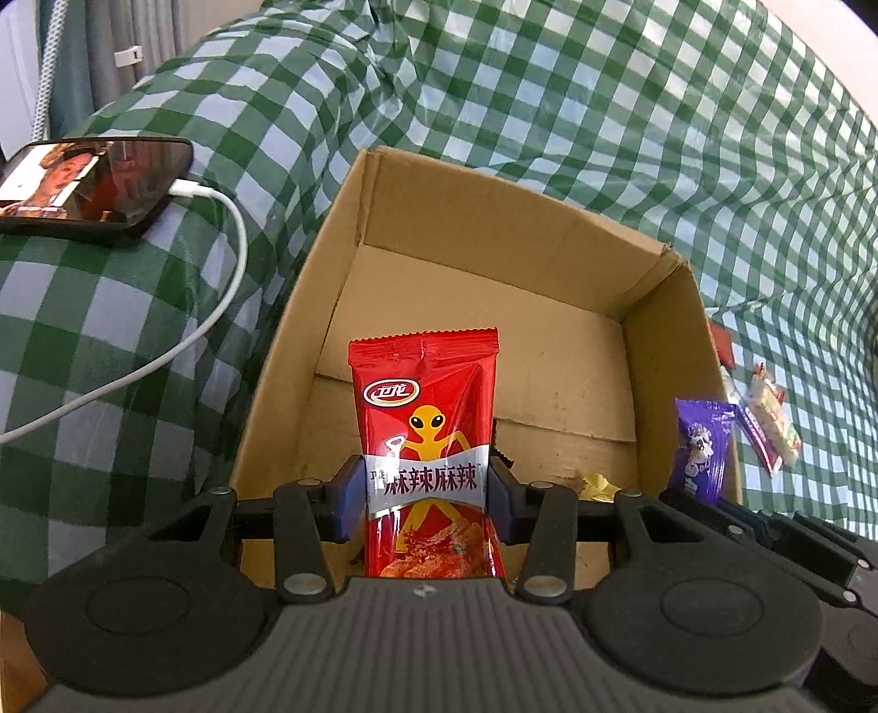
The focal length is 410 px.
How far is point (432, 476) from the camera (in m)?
0.144
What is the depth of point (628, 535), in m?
0.072
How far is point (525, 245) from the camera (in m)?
0.315
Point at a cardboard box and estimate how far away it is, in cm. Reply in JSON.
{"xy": [596, 310], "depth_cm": 36.3}
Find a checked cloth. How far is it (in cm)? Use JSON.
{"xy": [693, 122], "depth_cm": 40.6}
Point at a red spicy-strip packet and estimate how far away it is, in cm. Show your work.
Location: (422, 389)
Edge pixels: (365, 456), (488, 453)
Size in pixels = sqrt((488 - 365)**2 + (456 - 453)**2) = 123 px
Real size ~ 4.5 cm
Depth = focal length * real size / size in pixels = 410 * 4.5 / 123 = 15.0 cm
